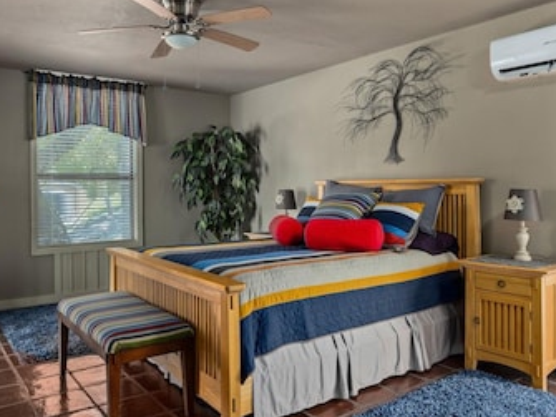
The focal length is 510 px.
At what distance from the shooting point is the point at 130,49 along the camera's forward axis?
4.08m

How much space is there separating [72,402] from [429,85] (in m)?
3.39

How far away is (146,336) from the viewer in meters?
2.42

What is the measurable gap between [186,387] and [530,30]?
10.1ft

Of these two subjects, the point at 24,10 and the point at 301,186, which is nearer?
the point at 24,10

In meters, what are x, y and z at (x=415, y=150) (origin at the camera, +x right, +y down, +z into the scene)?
(1.13, -0.49, 4.27)

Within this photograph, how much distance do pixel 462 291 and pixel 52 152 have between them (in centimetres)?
403

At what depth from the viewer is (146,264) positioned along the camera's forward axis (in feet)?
10.0

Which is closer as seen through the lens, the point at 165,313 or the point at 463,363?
the point at 165,313

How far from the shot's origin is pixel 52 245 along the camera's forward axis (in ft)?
16.6

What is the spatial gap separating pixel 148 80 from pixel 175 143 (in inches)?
31.9

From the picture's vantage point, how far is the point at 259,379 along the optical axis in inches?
100

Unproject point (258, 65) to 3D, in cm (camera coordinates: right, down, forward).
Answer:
(-20, -137, 479)

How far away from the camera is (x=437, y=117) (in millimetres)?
4077

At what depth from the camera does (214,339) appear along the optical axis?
8.20 feet

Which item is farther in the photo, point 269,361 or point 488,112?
point 488,112

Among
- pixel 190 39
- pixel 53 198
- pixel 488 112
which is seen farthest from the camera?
pixel 53 198

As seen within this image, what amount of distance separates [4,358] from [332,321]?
2.34 metres

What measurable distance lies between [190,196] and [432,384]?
3597mm

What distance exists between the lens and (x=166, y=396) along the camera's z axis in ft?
9.60

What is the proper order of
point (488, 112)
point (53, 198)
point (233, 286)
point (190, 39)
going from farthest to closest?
point (53, 198) → point (488, 112) → point (190, 39) → point (233, 286)

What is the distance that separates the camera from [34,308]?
190 inches

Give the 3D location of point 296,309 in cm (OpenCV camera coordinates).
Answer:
(9, 53, 270)
